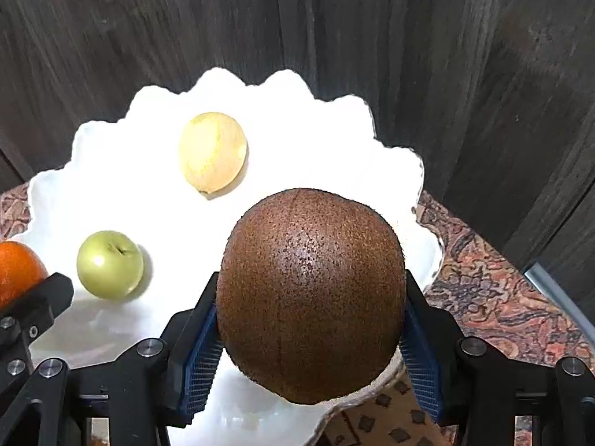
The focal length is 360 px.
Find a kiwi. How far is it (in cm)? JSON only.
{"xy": [310, 298], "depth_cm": 8.0}
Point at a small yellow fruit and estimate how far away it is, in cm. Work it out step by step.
Location: (213, 144)
Opposite edges: (213, 112), (213, 192)
Apparent span = 192 − 112 = 80 px
Physical span ≈ 6.0 cm
Distance = focal length × physical span ÷ apparent span = 360 × 6.0 ÷ 80 = 27.0 cm
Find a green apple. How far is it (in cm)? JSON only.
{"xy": [110, 261], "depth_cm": 20.1}
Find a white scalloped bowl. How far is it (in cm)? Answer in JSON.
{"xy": [120, 181], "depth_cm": 26.6}
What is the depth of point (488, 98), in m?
0.248
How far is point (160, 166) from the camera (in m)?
0.279
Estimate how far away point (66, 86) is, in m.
0.327
